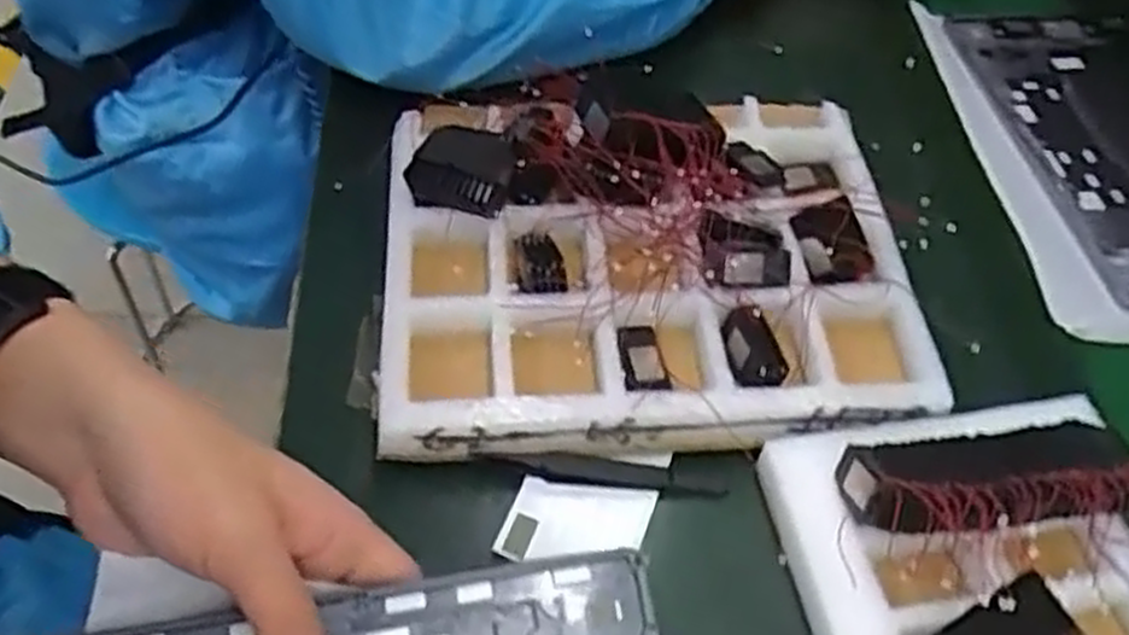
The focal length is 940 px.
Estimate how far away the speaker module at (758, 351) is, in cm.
43.7
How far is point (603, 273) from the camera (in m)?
0.439
